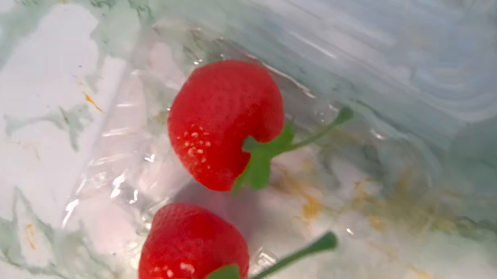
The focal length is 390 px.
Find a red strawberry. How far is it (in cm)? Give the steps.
Pixel: (193, 242)
Edges: (140, 258), (239, 232)
Apparent size = √((239 − 140)² + (258 − 232)²) = 102 px
True size ≈ 3.5 cm
Depth = focal length × true size ÷ apparent size = 390 × 3.5 ÷ 102 = 13.4 cm
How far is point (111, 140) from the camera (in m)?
0.168
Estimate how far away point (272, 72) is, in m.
0.143
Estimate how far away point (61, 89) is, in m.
0.175
